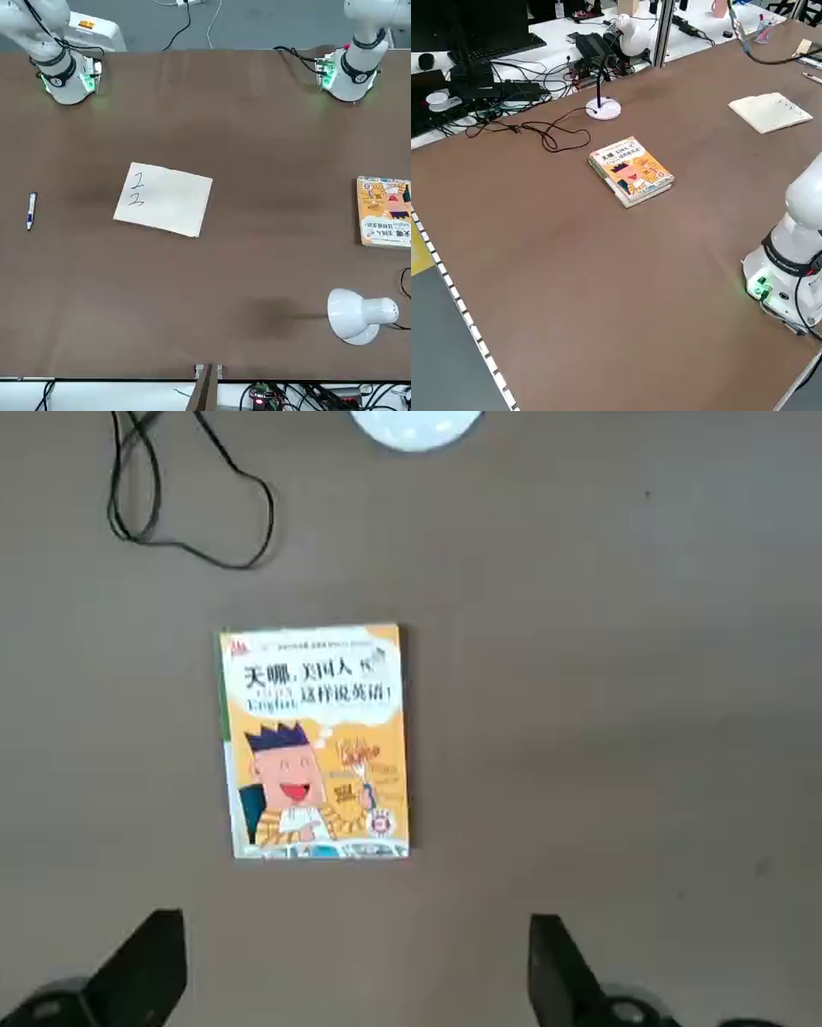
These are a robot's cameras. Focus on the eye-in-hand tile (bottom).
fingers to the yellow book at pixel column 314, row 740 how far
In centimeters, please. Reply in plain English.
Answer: The straight-line distance between the gripper tips and the yellow book at pixel column 314, row 740 is 43 centimeters.
